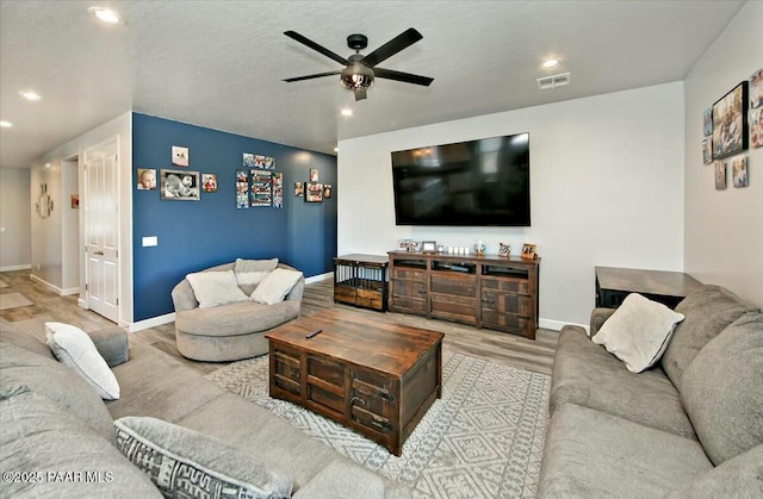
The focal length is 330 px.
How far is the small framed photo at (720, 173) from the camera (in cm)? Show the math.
Endpoints: (720, 160), (720, 190)
True size: about 22.1 cm
Size in the image = 190 - 160 = 30 px
Distance from the camera = focal length * true size / size in the image = 330 * 22.1 / 30 = 243.1 cm
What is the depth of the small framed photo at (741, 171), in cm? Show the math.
Endpoints: (739, 156), (740, 188)
True size: about 21.2 cm
Size in the image = sqrt((740 - 739)^2 + (188 - 156)^2) = 32 px
Distance from the camera = focal length * true size / size in the image = 330 * 21.2 / 32 = 218.6 cm
